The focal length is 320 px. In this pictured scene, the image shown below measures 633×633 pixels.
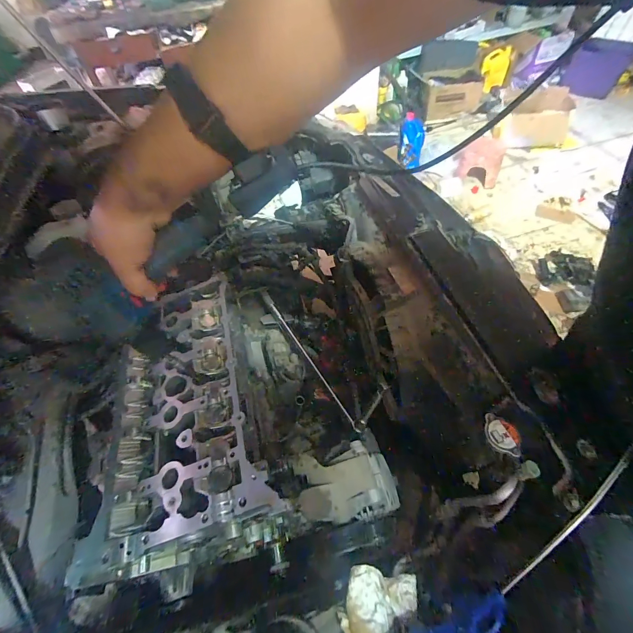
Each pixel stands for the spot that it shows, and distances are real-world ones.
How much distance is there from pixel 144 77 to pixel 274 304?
196.5 cm

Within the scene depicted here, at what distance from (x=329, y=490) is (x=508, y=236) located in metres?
1.758

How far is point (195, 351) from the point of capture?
0.563 m

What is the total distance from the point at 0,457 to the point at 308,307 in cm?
68.9

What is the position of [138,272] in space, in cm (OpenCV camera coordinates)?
(-18.9, -4.7, 33.9)

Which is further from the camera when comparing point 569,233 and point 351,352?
point 569,233

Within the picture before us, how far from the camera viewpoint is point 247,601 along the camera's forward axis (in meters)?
0.526

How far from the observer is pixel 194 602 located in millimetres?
520

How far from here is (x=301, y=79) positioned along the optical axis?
0.817 feet

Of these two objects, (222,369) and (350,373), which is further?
(350,373)

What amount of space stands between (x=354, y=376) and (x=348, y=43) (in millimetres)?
627

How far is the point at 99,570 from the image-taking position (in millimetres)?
415

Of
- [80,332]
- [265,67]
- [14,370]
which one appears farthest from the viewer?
[80,332]

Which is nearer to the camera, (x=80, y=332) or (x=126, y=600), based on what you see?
(x=126, y=600)

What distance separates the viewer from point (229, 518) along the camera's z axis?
1.319 ft

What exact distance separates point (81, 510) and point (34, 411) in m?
0.229

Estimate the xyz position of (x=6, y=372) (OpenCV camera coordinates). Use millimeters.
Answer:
(-620, 113, 637)

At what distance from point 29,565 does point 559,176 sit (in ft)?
8.761

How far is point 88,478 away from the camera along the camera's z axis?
71.5 cm

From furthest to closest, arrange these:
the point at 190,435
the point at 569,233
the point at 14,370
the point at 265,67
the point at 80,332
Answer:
the point at 569,233 > the point at 80,332 > the point at 14,370 > the point at 190,435 > the point at 265,67

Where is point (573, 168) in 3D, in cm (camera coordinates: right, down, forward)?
(151.4, -86.9, 187.1)

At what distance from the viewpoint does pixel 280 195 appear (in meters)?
1.010

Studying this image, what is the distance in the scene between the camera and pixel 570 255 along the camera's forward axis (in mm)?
1514
